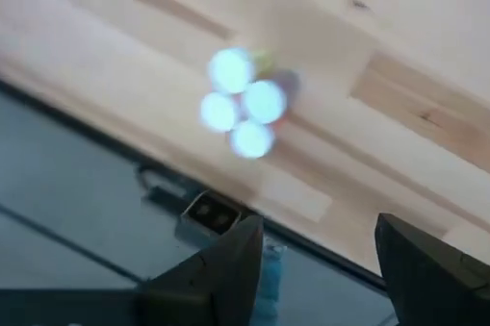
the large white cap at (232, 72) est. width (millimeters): 30
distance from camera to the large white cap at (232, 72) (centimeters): 19.7
